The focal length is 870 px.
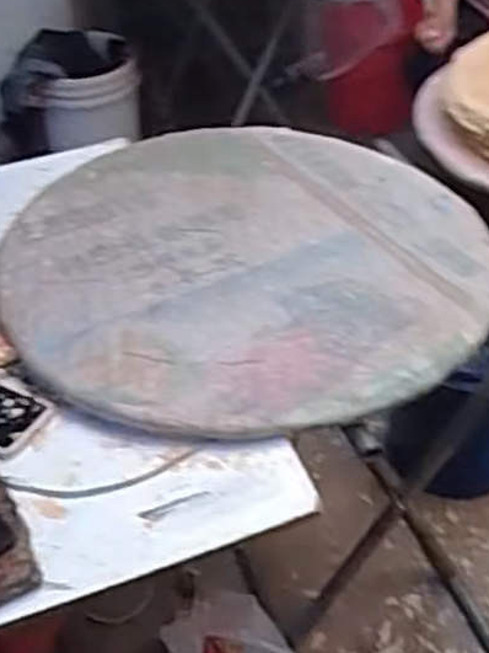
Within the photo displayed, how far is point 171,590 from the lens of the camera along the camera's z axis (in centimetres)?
153.0

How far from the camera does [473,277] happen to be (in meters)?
1.095

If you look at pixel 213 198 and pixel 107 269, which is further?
pixel 213 198

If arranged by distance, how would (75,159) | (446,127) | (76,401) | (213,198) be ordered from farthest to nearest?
1. (446,127)
2. (75,159)
3. (213,198)
4. (76,401)

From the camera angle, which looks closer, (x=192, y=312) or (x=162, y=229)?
(x=192, y=312)

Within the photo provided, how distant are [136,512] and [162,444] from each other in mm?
83

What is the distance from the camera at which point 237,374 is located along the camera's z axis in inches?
38.20

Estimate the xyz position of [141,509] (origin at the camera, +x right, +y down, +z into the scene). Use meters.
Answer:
(-0.101, 0.179, 0.863)

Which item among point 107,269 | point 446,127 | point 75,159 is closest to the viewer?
point 107,269

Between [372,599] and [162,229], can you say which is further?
[372,599]

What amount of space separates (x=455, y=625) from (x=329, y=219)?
29.82 inches

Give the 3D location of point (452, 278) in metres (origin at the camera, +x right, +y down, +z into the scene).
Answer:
(0.263, -0.061, 1.091)

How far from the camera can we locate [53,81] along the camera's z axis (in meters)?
2.363

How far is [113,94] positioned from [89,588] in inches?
70.64

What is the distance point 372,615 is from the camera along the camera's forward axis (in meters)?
1.521

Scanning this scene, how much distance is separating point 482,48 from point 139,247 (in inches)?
46.40

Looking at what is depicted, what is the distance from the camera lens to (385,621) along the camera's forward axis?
151.3 cm

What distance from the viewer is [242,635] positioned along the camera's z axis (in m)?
1.313

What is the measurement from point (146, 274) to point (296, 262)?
195mm

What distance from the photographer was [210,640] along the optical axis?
4.292 ft

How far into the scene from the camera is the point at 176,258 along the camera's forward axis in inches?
44.56

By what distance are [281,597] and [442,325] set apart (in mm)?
659

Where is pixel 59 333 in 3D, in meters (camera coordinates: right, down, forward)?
(-0.220, 0.008, 1.032)
